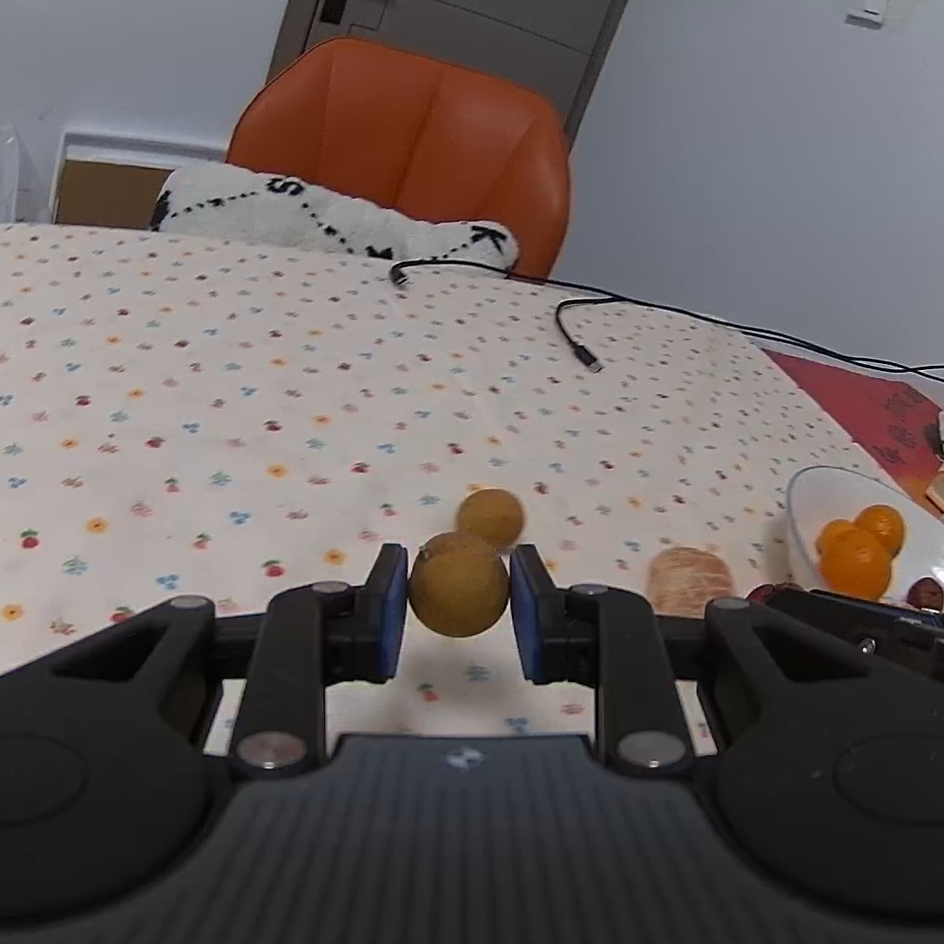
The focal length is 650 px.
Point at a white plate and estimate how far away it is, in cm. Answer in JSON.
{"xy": [824, 495], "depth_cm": 33.7}
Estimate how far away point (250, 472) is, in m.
0.254
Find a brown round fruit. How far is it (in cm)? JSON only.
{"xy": [490, 515], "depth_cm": 25.3}
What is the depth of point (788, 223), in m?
1.119
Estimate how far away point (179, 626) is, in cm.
8.8
